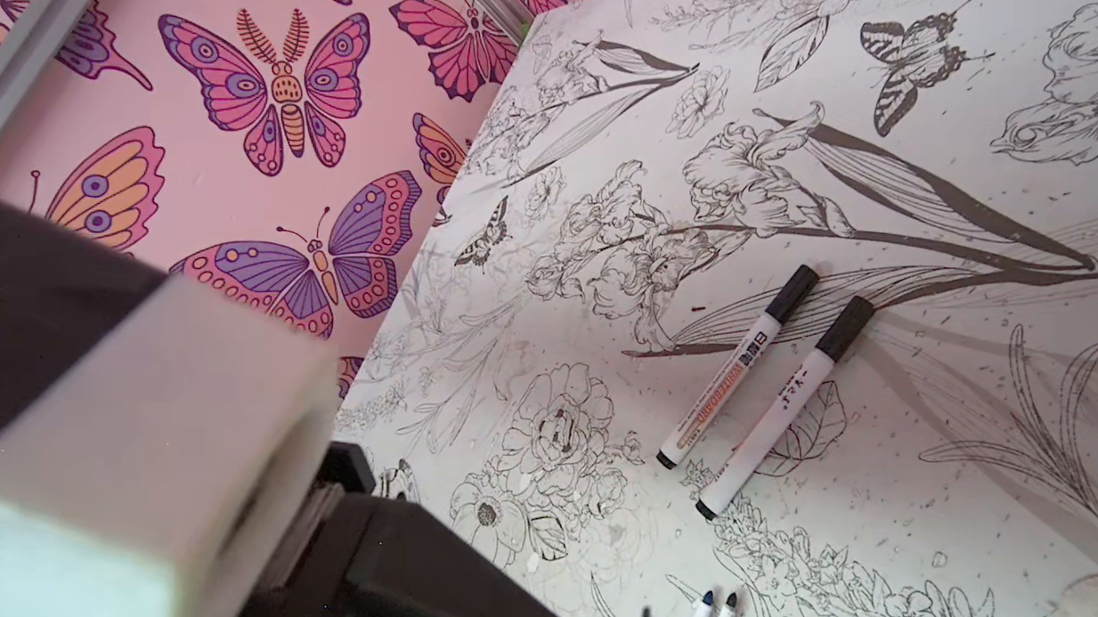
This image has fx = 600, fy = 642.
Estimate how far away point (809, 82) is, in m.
0.42
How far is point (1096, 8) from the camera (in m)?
0.31
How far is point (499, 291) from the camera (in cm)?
57.7
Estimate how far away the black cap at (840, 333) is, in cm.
30.0
